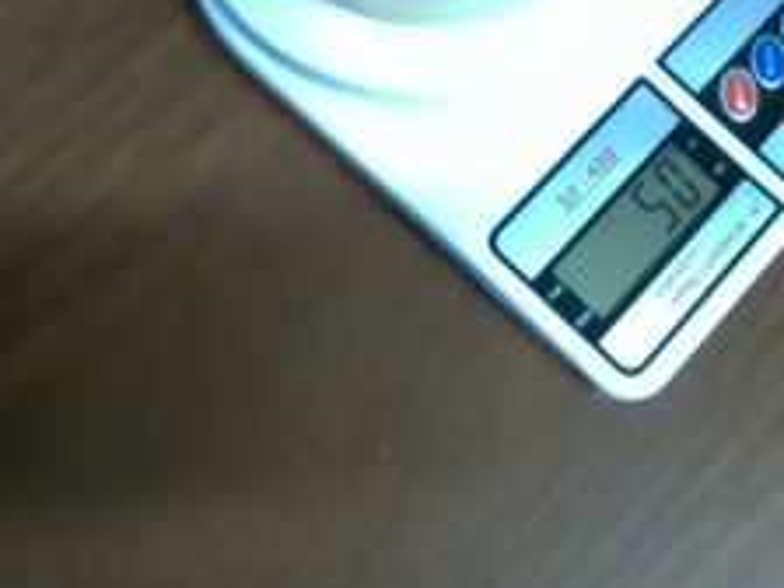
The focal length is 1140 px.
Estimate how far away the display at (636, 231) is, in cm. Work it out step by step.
Real size ~ 4.9 cm
Edge pixels: (578, 293), (696, 168)
Size in the image = sqrt((696 - 578)**2 + (293 - 168)**2) = 172 px
Depth = focal length * real size / size in the image = 1140 * 4.9 / 172 = 32.5 cm
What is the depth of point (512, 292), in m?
0.305
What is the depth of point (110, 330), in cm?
31.7
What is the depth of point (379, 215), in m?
0.331
